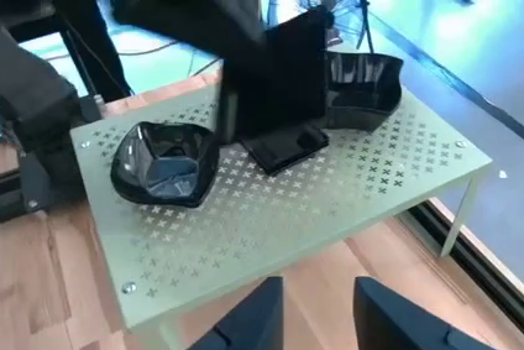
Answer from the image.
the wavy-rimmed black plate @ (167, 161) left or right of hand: Left
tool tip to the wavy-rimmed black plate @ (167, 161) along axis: 22.8 cm
